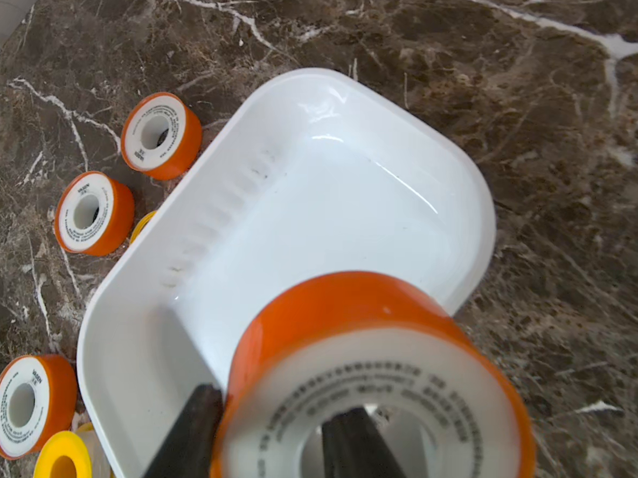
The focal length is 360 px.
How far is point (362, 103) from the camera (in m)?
0.21
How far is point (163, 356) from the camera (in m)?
0.28
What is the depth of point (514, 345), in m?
0.20
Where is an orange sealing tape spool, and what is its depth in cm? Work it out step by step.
Location: (354, 341)
Endpoints: (227, 395), (518, 395)
Apparent size = 518 - 227 = 291 px
Real size ≈ 6.4 cm
Distance from the camera = focal length × real size / apparent size = 360 × 6.4 / 291 = 7.9 cm
